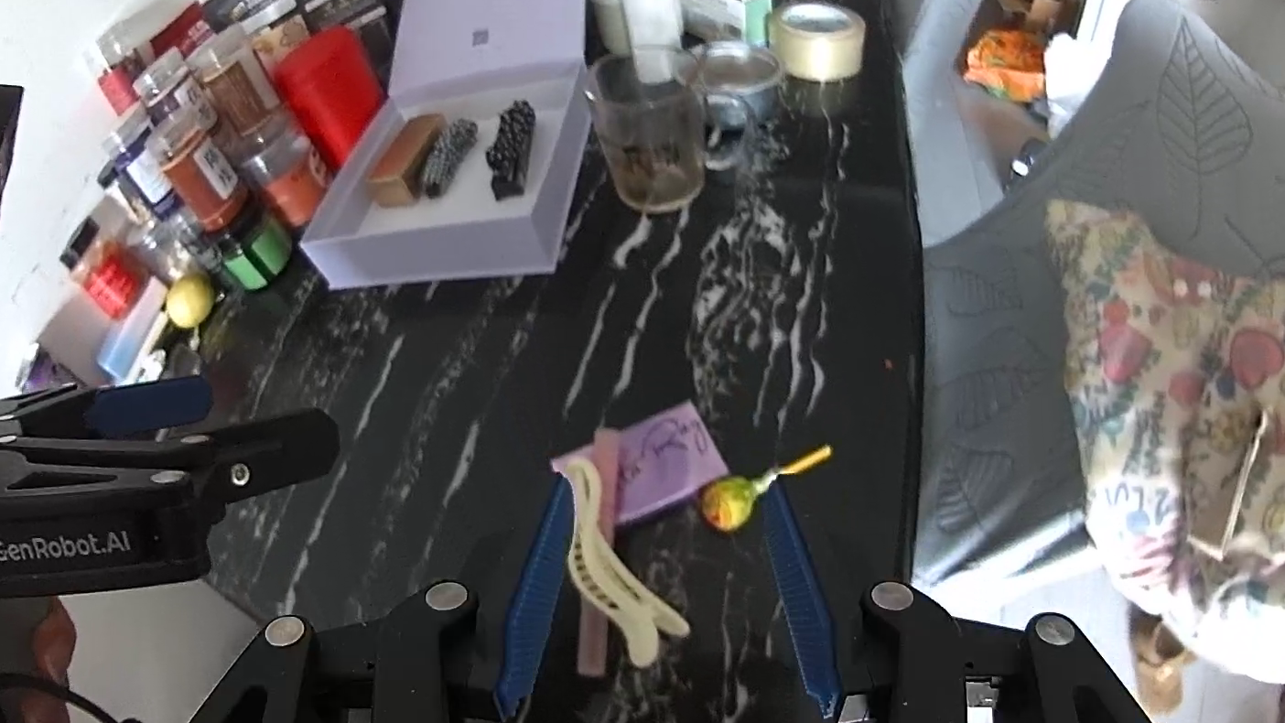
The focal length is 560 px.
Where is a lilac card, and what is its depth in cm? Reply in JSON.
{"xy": [668, 455], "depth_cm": 30.8}
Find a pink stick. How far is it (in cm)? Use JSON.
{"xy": [591, 661], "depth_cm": 25.3}
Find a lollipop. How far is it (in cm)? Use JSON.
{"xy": [728, 500], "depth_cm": 28.0}
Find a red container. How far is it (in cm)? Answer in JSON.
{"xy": [327, 82], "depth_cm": 44.6}
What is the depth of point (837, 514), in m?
0.293
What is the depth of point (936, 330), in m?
0.556
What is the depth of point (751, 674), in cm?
25.1
